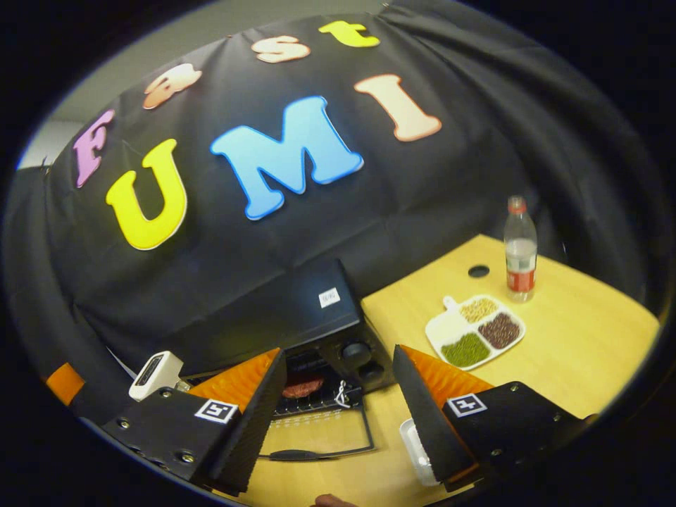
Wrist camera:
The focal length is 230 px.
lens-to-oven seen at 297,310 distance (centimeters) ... 32.2
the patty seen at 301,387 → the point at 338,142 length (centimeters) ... 62.4
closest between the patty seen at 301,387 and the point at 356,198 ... patty seen at 301,387
